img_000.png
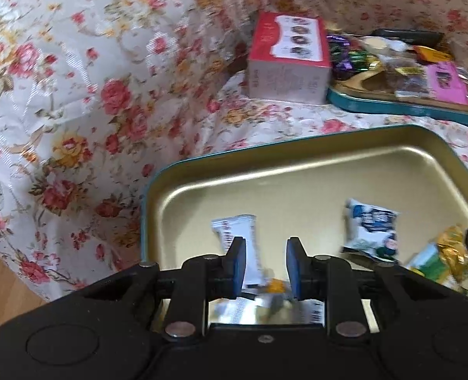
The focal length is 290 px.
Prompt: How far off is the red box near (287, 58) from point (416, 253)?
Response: It comes to 10.0in.

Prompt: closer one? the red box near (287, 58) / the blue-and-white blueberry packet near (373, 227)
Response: It's the blue-and-white blueberry packet.

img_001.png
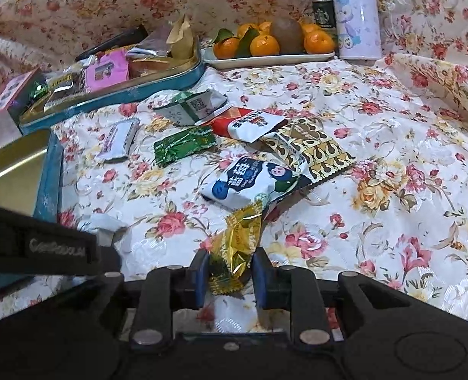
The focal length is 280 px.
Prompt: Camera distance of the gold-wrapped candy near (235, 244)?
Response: Estimated at 5.4in.

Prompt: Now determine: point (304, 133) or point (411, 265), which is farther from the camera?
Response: Point (304, 133) is deeper.

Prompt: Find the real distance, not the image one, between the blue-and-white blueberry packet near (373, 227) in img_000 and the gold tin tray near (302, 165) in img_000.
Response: My estimate is 3.9in.

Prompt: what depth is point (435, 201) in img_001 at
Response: 6.8in, roughly.

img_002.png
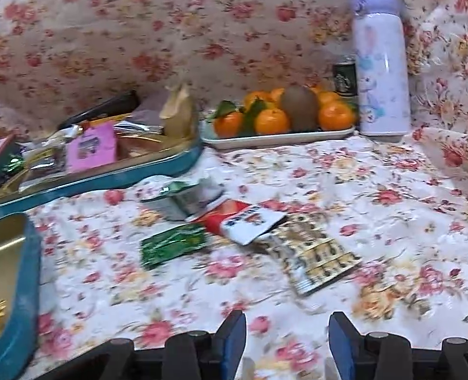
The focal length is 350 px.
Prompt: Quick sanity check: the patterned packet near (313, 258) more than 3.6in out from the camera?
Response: Yes.

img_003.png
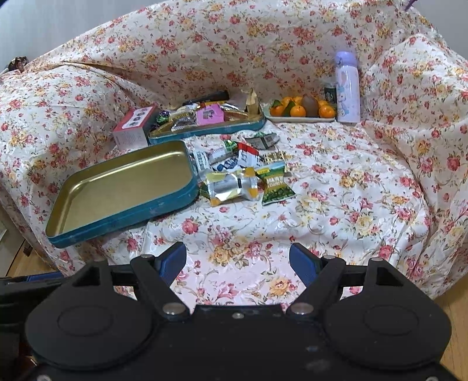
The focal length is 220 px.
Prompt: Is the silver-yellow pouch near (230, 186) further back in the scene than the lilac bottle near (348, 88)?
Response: No.

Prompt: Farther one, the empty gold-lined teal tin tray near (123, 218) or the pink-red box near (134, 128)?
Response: Looks like the pink-red box.

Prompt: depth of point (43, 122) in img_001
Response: 13.2in, roughly.

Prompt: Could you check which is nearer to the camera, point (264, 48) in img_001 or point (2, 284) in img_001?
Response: Point (2, 284) in img_001 is nearer the lens.

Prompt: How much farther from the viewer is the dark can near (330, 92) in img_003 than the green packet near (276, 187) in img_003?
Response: 8.1in.

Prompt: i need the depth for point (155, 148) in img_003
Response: That's 18.3in.

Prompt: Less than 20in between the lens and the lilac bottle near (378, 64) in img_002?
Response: Yes.

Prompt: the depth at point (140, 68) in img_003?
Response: 20.9in, roughly.

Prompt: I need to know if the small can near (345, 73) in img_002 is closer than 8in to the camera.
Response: No.

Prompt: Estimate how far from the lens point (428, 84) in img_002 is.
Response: 15.5in or so.

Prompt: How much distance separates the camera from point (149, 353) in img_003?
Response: Depth: 1.5in.

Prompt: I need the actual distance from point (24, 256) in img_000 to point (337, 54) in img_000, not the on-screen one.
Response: Straight line: 15.8in.

